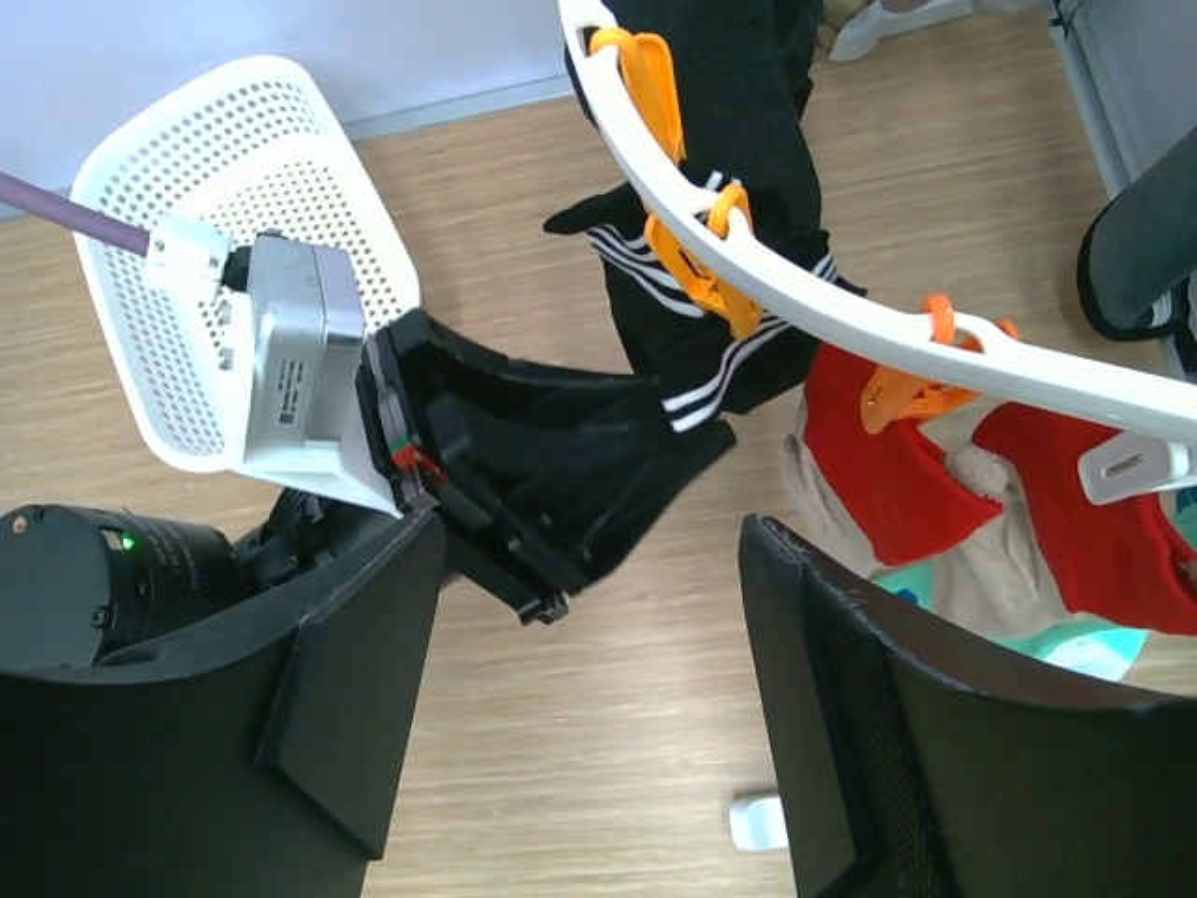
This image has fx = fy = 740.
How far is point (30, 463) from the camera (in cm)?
66.2
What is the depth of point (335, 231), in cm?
66.6
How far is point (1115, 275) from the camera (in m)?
0.47
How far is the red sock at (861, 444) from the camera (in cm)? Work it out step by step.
Actual size ≈ 7.4 cm
Opposite edges: (806, 383), (950, 545)
Apparent size = sqrt((950 - 806)^2 + (545 - 383)^2) = 217 px
Depth = focal length * actual size / apparent size = 740 * 7.4 / 217 = 25.2 cm
